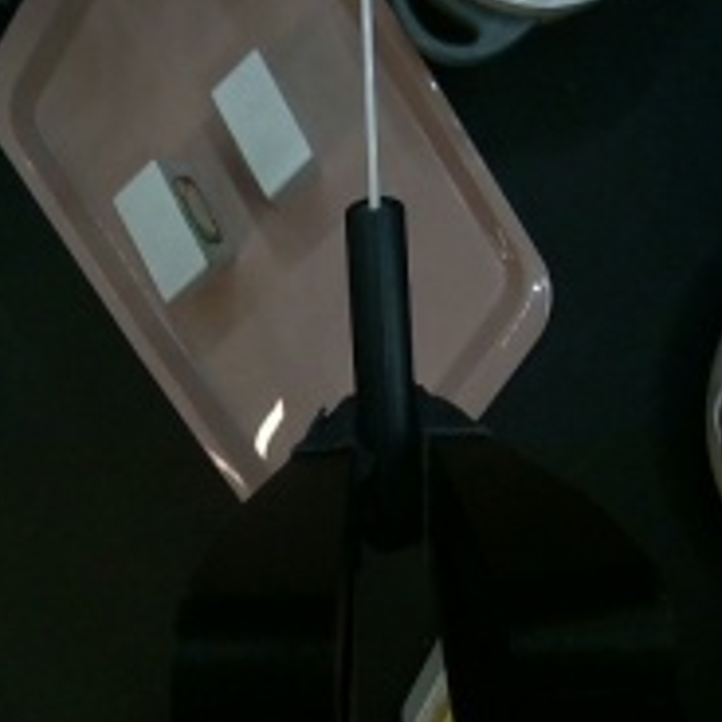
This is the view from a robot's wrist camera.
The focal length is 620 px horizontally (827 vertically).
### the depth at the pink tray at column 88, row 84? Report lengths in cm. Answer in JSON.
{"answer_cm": 25.2}

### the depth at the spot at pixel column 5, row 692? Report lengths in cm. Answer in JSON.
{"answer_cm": 29.6}

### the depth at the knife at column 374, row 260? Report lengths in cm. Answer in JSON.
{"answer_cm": 11.6}

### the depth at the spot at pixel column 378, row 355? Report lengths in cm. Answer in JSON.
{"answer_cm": 11.6}

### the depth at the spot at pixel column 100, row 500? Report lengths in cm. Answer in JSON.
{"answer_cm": 27.9}

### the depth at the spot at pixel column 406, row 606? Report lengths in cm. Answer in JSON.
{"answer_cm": 28.2}

